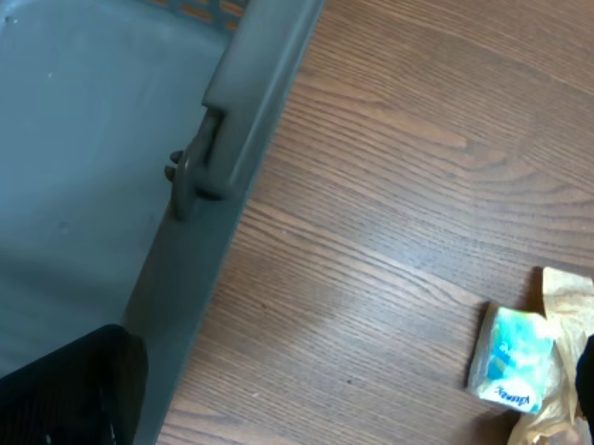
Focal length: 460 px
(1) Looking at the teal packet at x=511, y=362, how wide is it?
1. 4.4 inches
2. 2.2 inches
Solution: 2. 2.2 inches
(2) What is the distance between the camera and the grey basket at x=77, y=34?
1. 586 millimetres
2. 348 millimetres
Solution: 2. 348 millimetres
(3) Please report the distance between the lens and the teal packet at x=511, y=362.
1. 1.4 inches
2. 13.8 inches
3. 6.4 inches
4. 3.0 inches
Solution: 2. 13.8 inches
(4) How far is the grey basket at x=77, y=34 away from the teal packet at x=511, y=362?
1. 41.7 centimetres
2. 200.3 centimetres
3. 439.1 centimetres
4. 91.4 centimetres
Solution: 1. 41.7 centimetres
